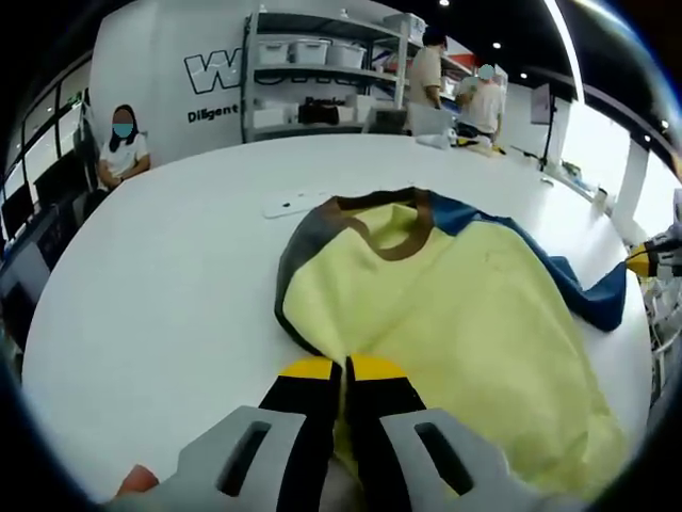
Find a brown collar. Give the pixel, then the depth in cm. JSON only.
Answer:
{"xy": [409, 236], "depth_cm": 22.3}

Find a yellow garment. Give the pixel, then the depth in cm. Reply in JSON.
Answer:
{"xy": [459, 308], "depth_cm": 13.4}

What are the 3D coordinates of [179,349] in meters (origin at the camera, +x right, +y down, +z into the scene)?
(-0.115, 0.064, 0.115)

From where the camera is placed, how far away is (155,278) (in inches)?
6.34

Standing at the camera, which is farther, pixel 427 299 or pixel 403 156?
pixel 403 156

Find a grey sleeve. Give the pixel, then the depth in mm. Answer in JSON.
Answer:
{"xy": [305, 251], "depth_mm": 155}

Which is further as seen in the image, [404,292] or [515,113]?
[515,113]

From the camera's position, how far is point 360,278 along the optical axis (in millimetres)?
157

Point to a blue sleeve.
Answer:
[575, 283]

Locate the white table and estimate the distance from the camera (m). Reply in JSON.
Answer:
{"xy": [160, 277], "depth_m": 0.163}

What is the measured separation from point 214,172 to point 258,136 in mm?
1749

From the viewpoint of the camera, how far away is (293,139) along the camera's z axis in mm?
719

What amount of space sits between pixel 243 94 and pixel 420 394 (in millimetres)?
2491

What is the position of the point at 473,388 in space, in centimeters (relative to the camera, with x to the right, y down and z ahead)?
(6.3, 6.5, 8.4)

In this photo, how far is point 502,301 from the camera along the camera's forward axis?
135mm

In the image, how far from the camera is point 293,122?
65.20 inches

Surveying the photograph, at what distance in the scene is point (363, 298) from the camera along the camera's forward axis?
0.14 metres

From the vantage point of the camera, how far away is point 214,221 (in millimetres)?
246

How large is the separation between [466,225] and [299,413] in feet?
0.77

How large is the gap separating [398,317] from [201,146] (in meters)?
2.46

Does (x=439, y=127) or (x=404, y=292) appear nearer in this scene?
(x=404, y=292)

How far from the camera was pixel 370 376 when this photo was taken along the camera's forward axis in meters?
0.09
